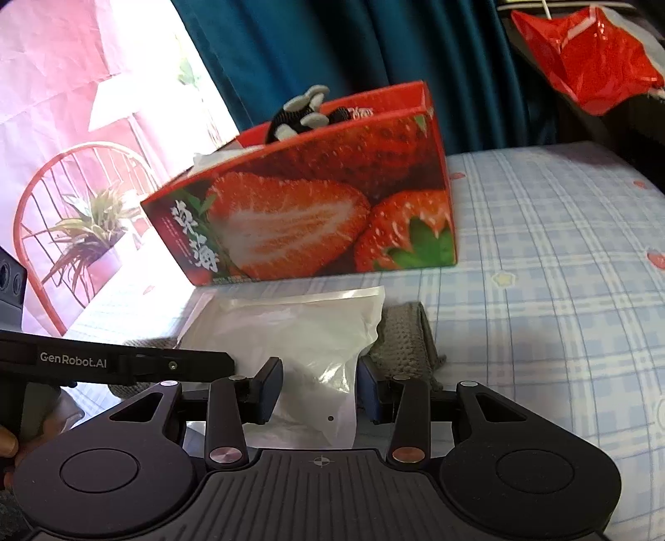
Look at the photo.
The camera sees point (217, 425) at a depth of 6.7cm.
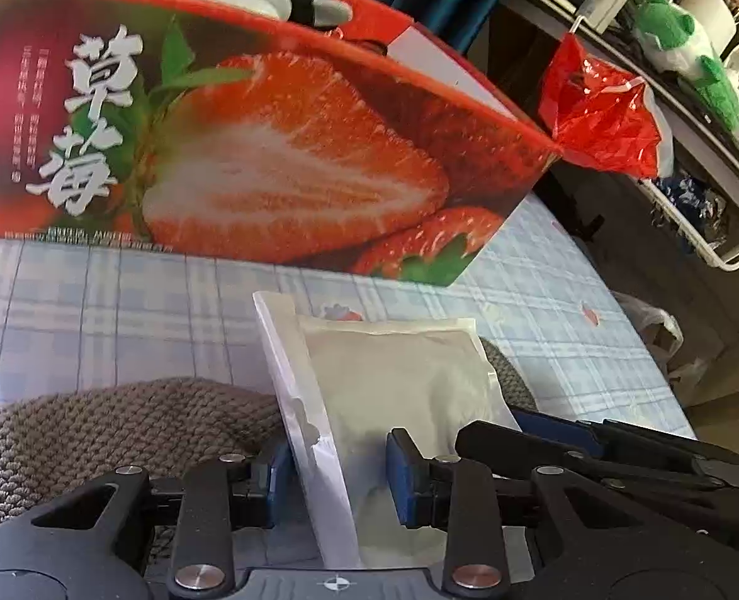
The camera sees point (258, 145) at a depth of 19.1cm.
